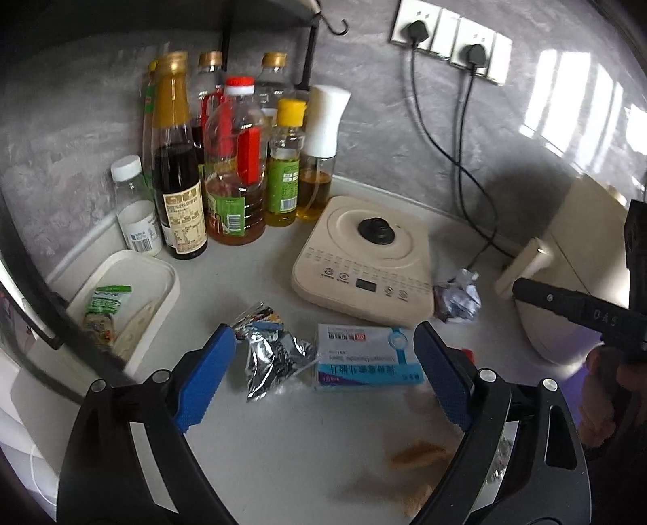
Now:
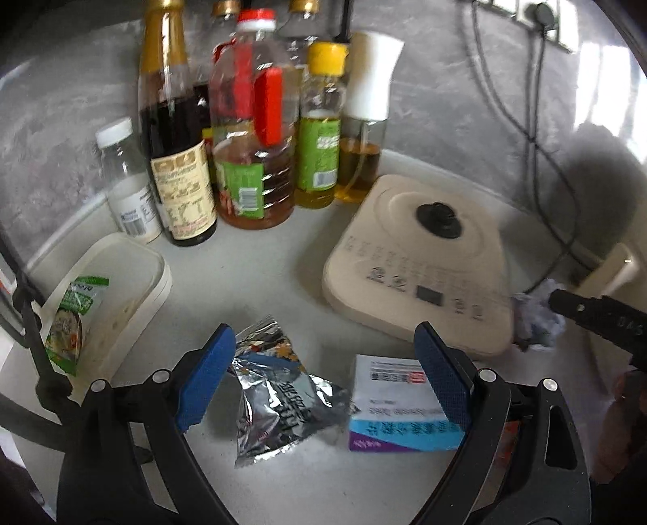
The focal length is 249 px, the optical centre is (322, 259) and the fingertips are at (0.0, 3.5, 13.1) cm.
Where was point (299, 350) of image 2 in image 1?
[283, 318]
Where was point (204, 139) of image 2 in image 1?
[198, 176]
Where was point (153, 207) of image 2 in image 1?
[158, 229]
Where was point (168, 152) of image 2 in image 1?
[175, 189]
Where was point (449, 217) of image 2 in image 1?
[384, 228]
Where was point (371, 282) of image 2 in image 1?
[324, 278]
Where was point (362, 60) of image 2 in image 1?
[317, 111]
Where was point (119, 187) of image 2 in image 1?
[128, 212]
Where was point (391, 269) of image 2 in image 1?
[338, 268]
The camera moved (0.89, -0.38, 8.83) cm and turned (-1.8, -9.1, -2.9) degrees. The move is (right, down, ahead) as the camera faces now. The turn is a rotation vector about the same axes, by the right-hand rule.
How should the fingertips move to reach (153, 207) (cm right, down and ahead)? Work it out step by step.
Same point in image 1: (158, 229)
Lens distortion: large, but it has little effect on this depth
Corrected for the turn = (158, 229) rotated by (1.8, 9.1, 2.9) degrees = (211, 217)
Parallax in x = 211 - 153 = 58 px
Pixels from centre = 211 - 322 = -111 px
Depth = (focal length × move right - pixels from centre × move ahead) / parallax = (249 × 0.89 - (-111) × 8.83) / 58 = (221.61 - (-980.13)) / 58 = 1201.74 / 58 = 20.7 cm
Right of the camera ≈ -17.2 cm
Down from the camera ≈ -5.2 cm
Offset = (right, down, depth) - fingertips = (-17.2, -5.2, 20.7) - (0.0, 3.5, 13.1) = (-17.2, -8.7, 7.6) cm
Between the fingers? no
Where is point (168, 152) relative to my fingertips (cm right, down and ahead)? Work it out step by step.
Same point in image 1: (175, 189)
Lens distortion: too large to triangulate
Depth ≈ 15.7 cm
Right of the camera ≈ -12.3 cm
Down from the camera ≈ -8.5 cm
Offset = (right, down, depth) - fingertips = (-12.3, -8.5, 15.7) - (0.0, 3.5, 13.1) = (-12.3, -12.0, 2.6) cm
Between the fingers? no
